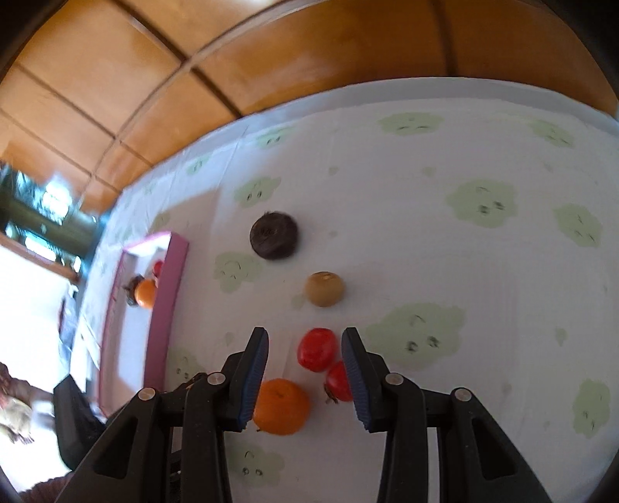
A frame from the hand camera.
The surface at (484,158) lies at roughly 0.148m from the camera.
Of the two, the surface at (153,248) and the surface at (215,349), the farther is the surface at (153,248).
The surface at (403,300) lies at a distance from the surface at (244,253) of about 0.154m.
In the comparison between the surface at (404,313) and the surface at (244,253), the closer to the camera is the surface at (404,313).
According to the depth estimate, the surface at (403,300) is 0.150m from the camera.
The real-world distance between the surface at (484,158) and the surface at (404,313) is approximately 0.157m.
